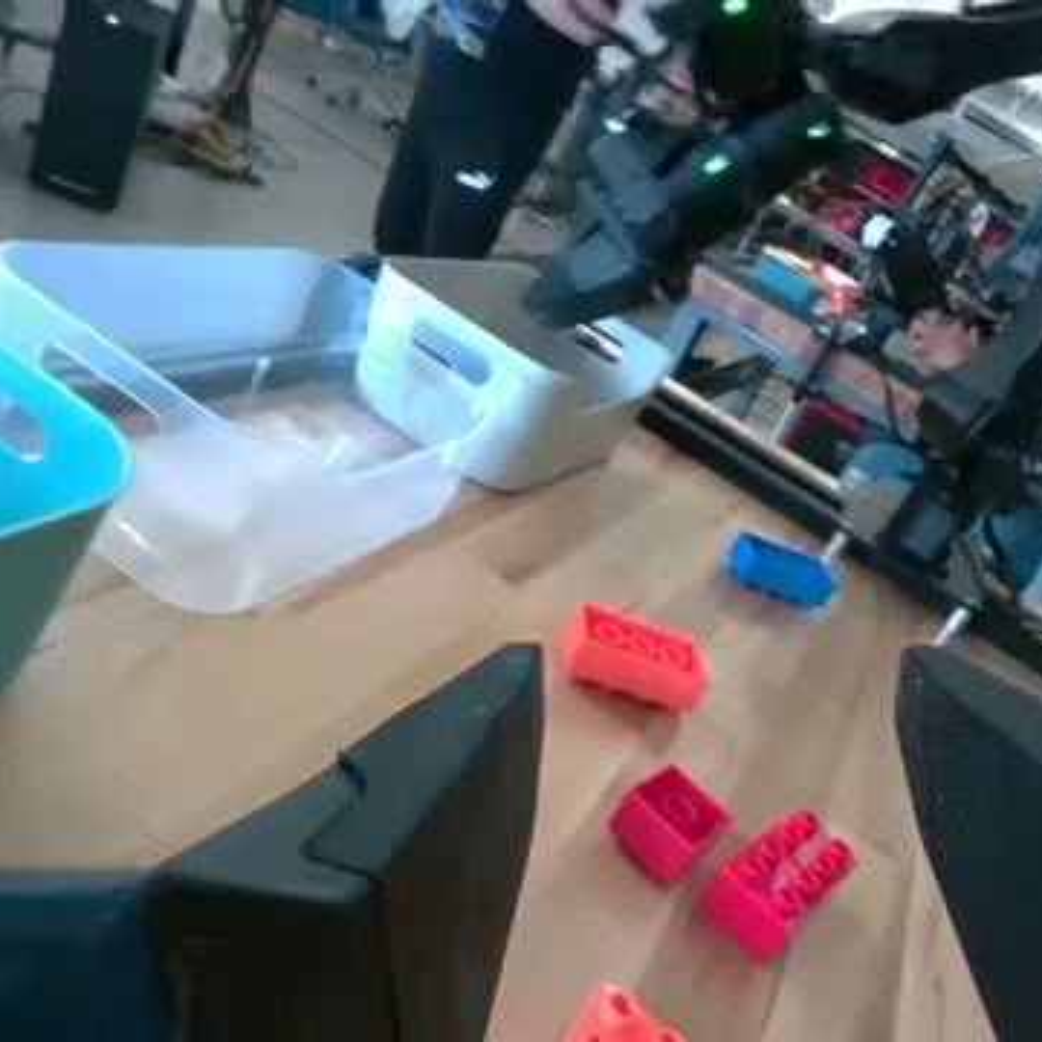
**Question:** Which is safer from a crop that removes the top part of the photo, the orange block at (635, 655) or the red block at (667, 823)?
**Answer:** the red block

**Question:** Cropping away the lower part of the picture bit by bit, which of the red block at (667, 823) or the blue block at (782, 574) is the last to remain?
**Answer:** the blue block

**Question:** Does the red block at (667, 823) fall short of being as close to the camera as the blue block at (782, 574)?
**Answer:** no

